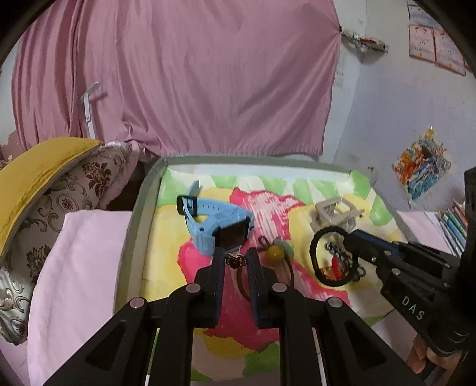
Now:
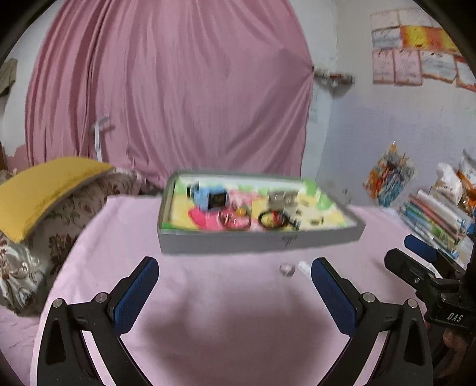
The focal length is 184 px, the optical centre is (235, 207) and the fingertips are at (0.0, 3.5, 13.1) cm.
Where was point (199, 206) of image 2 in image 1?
[198, 247]
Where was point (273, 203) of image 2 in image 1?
[324, 222]
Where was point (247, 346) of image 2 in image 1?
out of view
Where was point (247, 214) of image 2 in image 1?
[286, 258]
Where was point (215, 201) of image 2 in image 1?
[227, 239]
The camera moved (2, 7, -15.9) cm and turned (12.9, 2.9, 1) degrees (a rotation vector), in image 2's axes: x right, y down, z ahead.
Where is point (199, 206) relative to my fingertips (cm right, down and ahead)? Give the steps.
Match in image 1: (198, 247)
Lens distortion: small
Corrected for the turn = (198, 247) rotated by (-12.9, -2.9, -1) degrees = (186, 295)
Disparity in y = 295 − 206 = 89 px
Pixels from centre = 295 − 207 = 88 px
Depth = (focal length × move down − pixels from centre × move ahead) / disparity = (184 × 7 − 88 × (-15.9)) / 89 = (1288 − (-1399.2)) / 89 = 2687.2 / 89 = 30.2 cm
Right of the camera = (x − centre x) × depth / focal length = (199 − 235) × 30.2 / 184 = -5.9 cm
Down from the camera = (y − centre y) × depth / focal length = (206 − 207) × 30.2 / 184 = -0.2 cm
Offset = (right, down, depth) − fingertips = (-5.9, -0.2, 30.2) − (0.0, 3.5, 13.1) = (-5.9, -3.7, 17.1) cm
Between the fingers? no
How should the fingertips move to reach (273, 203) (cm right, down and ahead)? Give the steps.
Match in image 1: (324, 222)
Lens distortion: small
Corrected for the turn = (324, 222) rotated by (-12.9, -2.9, -1) degrees = (317, 263)
Disparity in y = 263 − 203 = 60 px
Pixels from centre = 263 − 207 = 56 px
Depth = (focal length × move down − pixels from centre × move ahead) / disparity = (184 × 7 − 56 × (-15.9)) / 60 = (1288 − (-890.4)) / 60 = 2178.4 / 60 = 36.3 cm
Right of the camera ≈ 7.7 cm
Down from the camera ≈ -0.8 cm
Offset = (right, down, depth) − fingertips = (7.7, -0.8, 36.3) − (0.0, 3.5, 13.1) = (7.7, -4.3, 23.2) cm
Between the fingers? no
